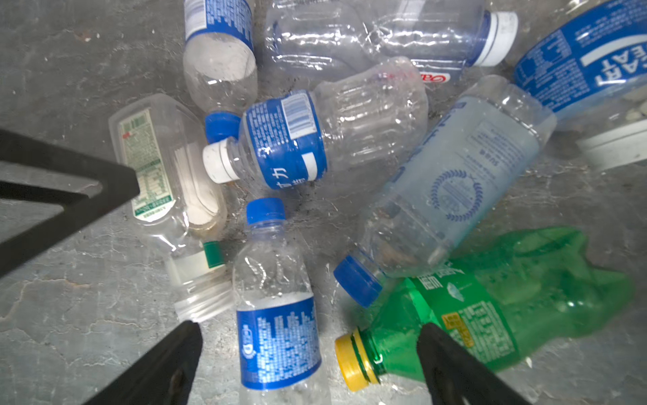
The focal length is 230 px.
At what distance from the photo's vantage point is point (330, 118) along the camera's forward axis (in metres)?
0.147

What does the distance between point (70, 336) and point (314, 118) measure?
300 mm

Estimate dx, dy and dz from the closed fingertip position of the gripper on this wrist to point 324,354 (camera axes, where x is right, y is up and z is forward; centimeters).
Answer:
(1.4, -6.5, 9.1)

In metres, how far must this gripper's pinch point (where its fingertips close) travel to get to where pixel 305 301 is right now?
0.060

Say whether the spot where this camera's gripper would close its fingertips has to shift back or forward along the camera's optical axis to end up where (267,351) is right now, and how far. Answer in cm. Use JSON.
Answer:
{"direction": "forward", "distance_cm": 4.2}

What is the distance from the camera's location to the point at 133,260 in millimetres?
221

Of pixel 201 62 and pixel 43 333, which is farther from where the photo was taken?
pixel 43 333

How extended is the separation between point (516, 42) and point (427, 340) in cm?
20.4

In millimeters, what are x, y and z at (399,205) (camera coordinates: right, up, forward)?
(55, -2, 139)

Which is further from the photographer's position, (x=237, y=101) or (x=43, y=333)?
(x=43, y=333)

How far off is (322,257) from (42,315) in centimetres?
28.8

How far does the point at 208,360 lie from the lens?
0.198 meters

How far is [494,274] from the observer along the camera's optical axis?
0.130m

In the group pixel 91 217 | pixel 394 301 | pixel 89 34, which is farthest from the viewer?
pixel 89 34

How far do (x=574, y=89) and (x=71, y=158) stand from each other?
0.278 m

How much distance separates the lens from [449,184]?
0.135m

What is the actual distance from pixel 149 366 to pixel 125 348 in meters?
0.212

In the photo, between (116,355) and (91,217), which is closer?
(91,217)

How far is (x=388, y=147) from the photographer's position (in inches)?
6.10

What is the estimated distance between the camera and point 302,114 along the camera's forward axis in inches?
5.83

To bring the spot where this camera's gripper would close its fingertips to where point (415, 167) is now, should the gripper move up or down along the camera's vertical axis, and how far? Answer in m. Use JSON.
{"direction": "up", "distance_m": 0.072}

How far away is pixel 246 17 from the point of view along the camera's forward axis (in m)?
0.194

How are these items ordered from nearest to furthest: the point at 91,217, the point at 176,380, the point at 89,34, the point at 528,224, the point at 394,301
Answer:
the point at 176,380 → the point at 91,217 → the point at 394,301 → the point at 528,224 → the point at 89,34

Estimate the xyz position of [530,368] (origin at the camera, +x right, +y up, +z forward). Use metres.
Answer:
(0.161, -0.112, 0.164)

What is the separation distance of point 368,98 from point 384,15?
6.5 cm

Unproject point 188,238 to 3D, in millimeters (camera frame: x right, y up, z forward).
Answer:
(-88, -24, 167)

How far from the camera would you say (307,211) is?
20.3 cm
